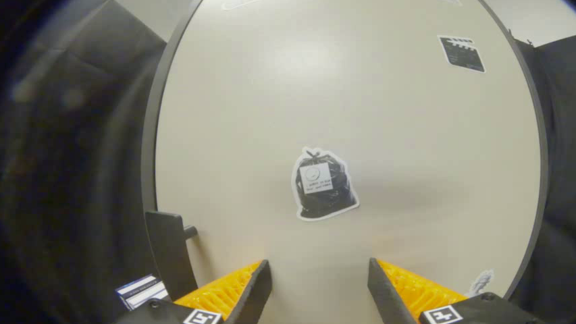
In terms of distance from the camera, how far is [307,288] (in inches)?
5.00

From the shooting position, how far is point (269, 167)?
13.4 centimetres

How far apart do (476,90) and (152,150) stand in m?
0.251

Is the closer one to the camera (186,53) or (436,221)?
(436,221)

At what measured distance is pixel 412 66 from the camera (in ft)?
0.396

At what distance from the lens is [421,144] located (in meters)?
0.119

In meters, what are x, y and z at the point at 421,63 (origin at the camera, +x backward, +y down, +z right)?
(-0.120, -0.082, 0.088)

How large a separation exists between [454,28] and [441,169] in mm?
150

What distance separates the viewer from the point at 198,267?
14.1 cm

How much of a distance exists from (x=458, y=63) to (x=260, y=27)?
15.5 centimetres

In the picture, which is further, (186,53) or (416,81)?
(186,53)

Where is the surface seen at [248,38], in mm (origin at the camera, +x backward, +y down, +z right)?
(-142, -107, -34)

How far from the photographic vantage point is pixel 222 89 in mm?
142

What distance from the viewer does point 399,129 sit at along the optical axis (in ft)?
0.399

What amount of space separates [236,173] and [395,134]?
0.102 m

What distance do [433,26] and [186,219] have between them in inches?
10.17

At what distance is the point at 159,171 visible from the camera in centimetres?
14.8

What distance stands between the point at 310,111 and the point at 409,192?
0.275 ft

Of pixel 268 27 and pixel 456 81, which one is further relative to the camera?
pixel 268 27

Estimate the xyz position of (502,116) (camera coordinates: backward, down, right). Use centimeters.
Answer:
(-10.7, -4.6, 16.1)

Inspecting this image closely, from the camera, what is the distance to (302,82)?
0.436ft
